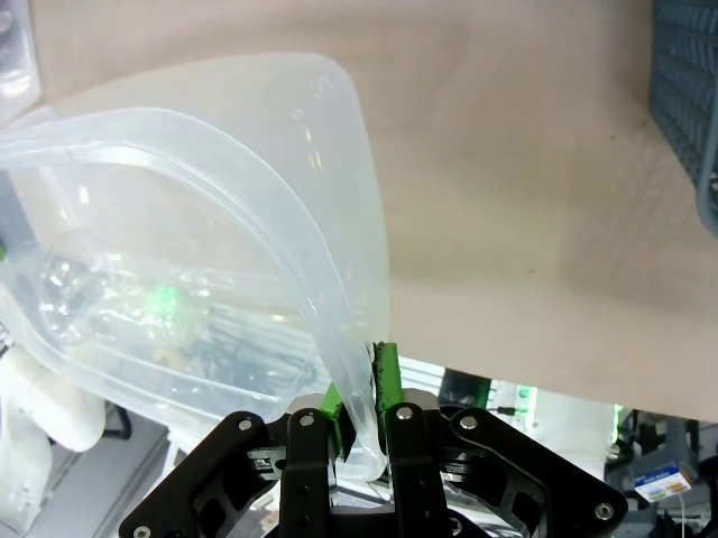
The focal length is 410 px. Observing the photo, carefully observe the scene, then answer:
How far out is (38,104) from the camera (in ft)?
1.300

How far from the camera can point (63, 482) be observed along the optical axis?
2561mm

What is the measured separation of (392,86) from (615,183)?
0.173 metres

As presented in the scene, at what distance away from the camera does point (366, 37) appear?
245 mm

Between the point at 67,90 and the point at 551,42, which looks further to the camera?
the point at 67,90

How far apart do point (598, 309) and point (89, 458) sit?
12.754 feet

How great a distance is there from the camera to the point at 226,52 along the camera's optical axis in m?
0.283

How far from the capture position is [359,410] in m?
0.128

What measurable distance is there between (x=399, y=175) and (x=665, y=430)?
1779mm

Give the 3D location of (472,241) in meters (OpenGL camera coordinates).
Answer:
(0.091, 0.029, -0.317)

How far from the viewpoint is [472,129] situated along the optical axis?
26.2 centimetres

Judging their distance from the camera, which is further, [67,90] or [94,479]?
[94,479]

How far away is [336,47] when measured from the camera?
256mm

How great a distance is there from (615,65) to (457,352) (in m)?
0.301

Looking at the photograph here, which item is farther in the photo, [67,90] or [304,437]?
[67,90]

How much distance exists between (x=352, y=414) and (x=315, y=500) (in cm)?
4.6

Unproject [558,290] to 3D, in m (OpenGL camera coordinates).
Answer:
(0.167, -0.012, -0.315)

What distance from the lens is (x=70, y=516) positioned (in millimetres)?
2286

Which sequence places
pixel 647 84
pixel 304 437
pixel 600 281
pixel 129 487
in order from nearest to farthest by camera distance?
pixel 304 437 → pixel 647 84 → pixel 600 281 → pixel 129 487

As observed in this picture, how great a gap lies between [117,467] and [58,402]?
2.978 m

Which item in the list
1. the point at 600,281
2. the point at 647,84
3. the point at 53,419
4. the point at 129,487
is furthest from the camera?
the point at 129,487

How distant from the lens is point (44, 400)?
51.3 centimetres

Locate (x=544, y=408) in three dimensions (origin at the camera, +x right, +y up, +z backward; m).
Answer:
(0.255, -0.181, -0.502)
